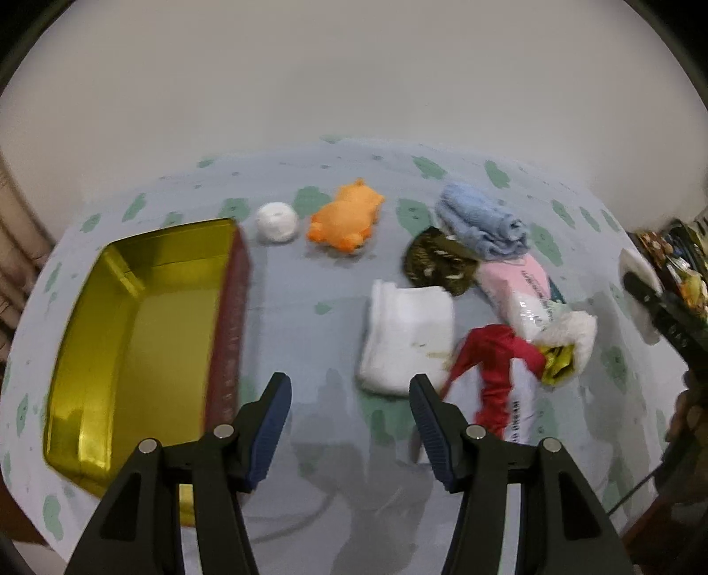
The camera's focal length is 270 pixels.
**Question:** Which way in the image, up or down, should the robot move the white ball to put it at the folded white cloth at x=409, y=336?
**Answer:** down

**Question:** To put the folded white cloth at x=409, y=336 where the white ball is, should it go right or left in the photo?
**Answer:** left

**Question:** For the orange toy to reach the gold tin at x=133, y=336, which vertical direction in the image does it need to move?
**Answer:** down

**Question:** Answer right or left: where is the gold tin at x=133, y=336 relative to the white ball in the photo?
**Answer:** left

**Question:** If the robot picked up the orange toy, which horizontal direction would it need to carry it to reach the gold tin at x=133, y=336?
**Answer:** left

